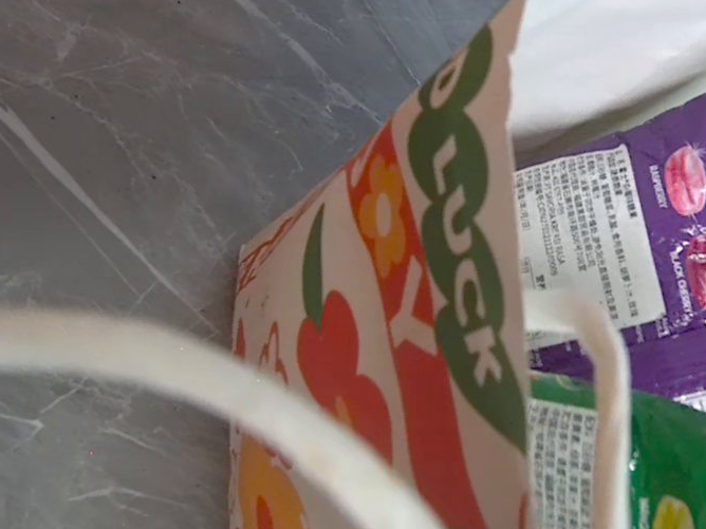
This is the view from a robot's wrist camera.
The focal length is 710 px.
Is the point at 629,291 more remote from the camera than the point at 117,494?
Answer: no
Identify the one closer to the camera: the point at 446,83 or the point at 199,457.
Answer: the point at 446,83
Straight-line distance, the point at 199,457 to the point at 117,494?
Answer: ~30 mm
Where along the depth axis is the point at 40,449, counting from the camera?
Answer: ~308 mm
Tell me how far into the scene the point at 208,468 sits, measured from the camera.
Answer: ~324 mm
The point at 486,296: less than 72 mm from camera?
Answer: no
